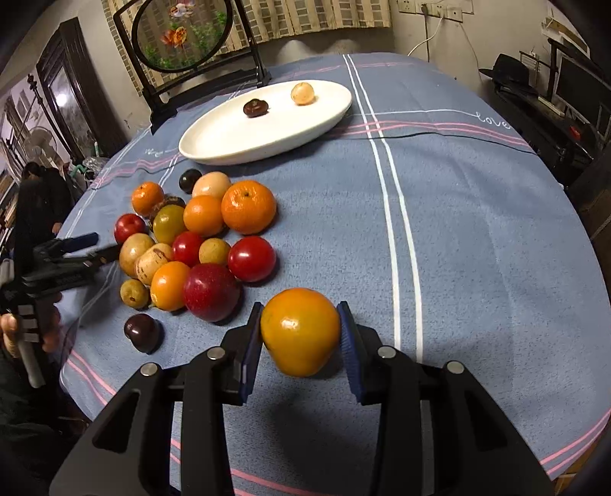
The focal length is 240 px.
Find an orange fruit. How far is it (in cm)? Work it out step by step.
Position in the image: (249, 205)
Edges: (236, 230), (260, 183)
Size in pixels = sqrt((260 - 236)^2 + (230 - 183)^2) = 53 px
Actual size: about 4.2 cm
Distance = focal length * actual size / size in pixels = 240 * 4.2 / 53 = 19.0 cm
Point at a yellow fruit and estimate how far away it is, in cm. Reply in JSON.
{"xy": [213, 250], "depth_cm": 16.6}
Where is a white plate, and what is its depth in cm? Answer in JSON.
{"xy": [223, 136], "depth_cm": 32.2}
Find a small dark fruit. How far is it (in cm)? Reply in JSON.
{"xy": [255, 107], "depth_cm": 32.7}
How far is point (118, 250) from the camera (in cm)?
19.5
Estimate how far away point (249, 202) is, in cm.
17.4
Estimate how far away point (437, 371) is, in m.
0.068
